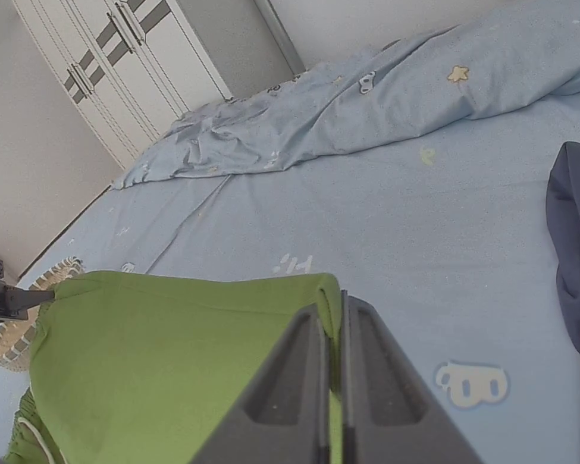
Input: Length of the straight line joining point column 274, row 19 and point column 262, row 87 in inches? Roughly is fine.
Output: 16
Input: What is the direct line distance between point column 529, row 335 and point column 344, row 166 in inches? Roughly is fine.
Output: 14
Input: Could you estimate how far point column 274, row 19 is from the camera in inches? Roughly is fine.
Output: 53
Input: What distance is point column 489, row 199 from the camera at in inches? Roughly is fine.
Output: 11
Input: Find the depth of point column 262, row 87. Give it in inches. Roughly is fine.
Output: 54
